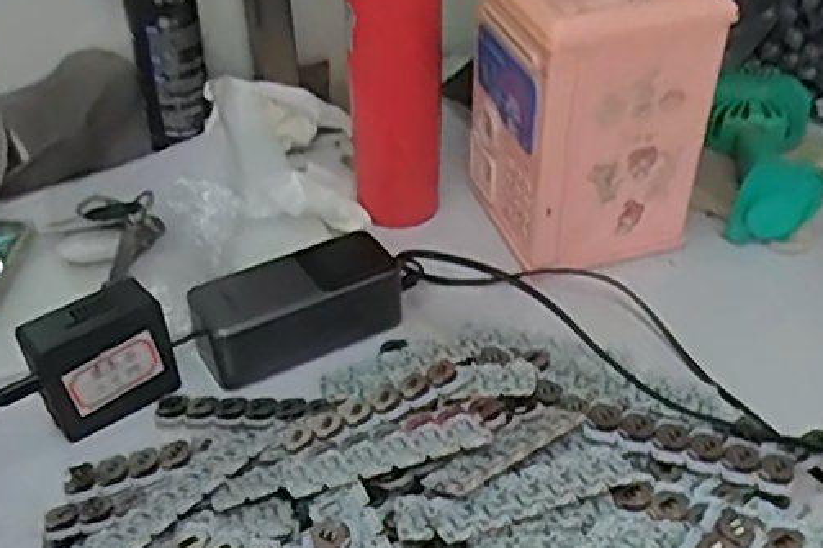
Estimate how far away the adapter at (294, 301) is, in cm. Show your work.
Endpoints: (197, 344), (399, 272)
True size ≈ 13.8 cm
Size in pixels = √((399 − 197)² + (344 − 272)²) = 214 px
Focal length ≈ 920 px
Depth = focal length × true size / size in pixels = 920 × 13.8 / 214 = 59.3 cm
